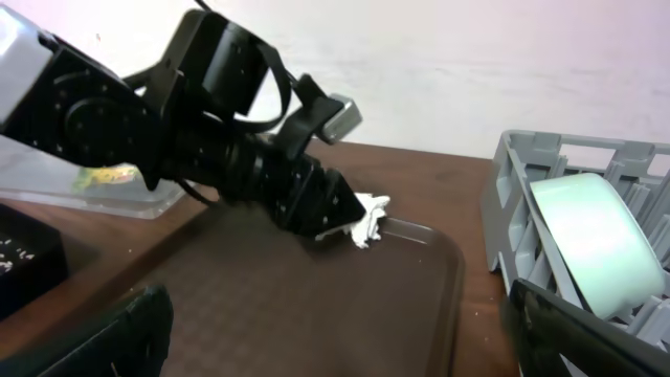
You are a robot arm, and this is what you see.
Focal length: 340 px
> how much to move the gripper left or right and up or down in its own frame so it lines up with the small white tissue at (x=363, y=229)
Right 33 mm; down 125 mm.
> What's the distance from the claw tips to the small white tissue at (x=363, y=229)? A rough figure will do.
About 277 mm.
